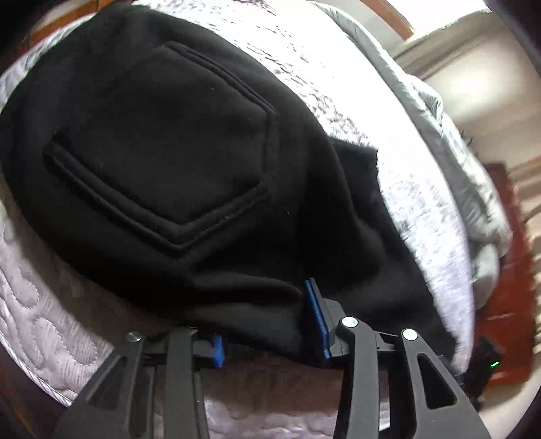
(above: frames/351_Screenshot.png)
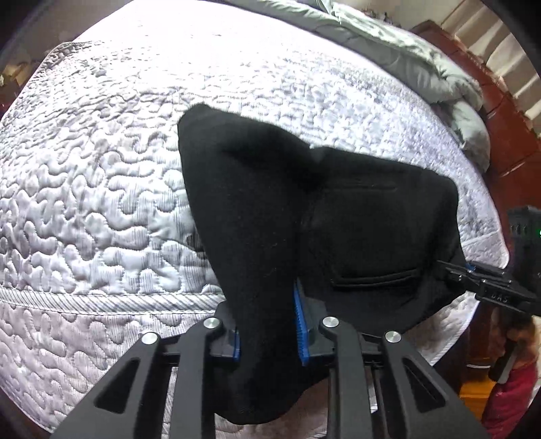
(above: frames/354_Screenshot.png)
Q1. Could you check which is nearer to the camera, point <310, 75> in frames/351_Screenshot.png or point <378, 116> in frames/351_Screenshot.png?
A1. point <310, 75> in frames/351_Screenshot.png

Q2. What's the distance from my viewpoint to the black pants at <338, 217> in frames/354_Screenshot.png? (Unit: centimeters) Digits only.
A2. 16.7

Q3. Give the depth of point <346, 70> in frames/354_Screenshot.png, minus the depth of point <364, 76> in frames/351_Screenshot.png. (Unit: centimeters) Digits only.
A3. -13.5

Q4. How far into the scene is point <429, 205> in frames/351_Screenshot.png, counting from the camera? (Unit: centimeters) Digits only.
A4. 41.2

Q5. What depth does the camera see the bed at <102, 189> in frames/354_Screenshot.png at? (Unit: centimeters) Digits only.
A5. 13.7

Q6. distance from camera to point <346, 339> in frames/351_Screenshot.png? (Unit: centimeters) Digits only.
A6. 7.2

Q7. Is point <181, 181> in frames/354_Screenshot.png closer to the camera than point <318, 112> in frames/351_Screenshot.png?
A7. yes

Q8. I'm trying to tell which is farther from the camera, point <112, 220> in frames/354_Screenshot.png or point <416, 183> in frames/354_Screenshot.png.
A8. point <416, 183> in frames/354_Screenshot.png

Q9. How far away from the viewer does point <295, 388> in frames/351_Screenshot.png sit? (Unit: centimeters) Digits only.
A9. 12.7

